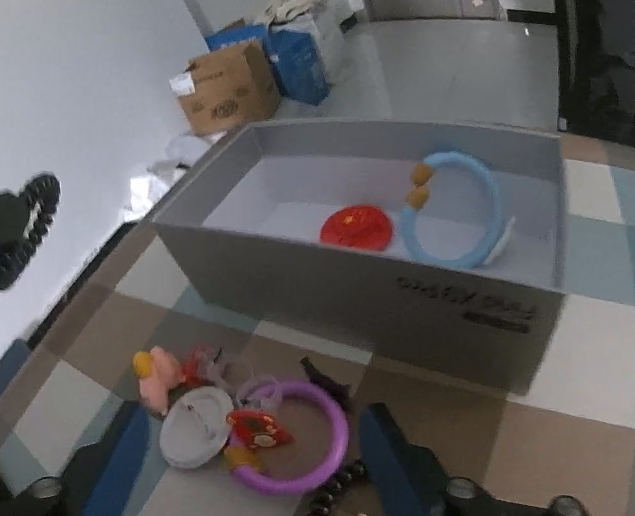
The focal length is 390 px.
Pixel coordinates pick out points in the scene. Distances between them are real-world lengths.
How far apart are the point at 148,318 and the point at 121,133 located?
98.9cm

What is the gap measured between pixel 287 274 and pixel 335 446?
70mm

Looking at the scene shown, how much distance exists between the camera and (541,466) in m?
0.12

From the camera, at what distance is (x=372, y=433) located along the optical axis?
0.10 meters

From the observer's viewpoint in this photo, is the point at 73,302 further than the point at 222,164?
Yes

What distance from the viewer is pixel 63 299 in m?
0.89

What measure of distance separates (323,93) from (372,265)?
143.5cm

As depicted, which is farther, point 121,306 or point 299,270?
point 121,306

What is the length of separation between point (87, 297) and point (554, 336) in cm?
29.8

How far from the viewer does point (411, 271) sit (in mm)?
123

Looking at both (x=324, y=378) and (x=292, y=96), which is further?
(x=292, y=96)

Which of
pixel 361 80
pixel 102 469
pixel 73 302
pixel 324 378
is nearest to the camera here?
pixel 102 469

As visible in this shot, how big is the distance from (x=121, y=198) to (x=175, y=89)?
14.55 inches

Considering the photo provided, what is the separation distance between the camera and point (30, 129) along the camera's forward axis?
76.5 centimetres

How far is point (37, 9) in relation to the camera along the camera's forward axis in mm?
685

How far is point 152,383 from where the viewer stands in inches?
6.61

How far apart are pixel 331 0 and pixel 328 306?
235.1cm

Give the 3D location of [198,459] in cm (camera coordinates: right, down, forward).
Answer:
(-4.8, 8.4, 14.5)

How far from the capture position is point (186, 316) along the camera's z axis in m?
0.22

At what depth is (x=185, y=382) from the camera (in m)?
0.18

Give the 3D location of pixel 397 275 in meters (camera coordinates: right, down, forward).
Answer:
(0.026, 0.005, 0.128)

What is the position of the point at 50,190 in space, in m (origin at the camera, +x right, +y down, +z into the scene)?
(-0.097, -0.028, 0.120)

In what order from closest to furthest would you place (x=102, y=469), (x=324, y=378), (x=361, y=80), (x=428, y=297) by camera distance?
(x=102, y=469), (x=428, y=297), (x=324, y=378), (x=361, y=80)
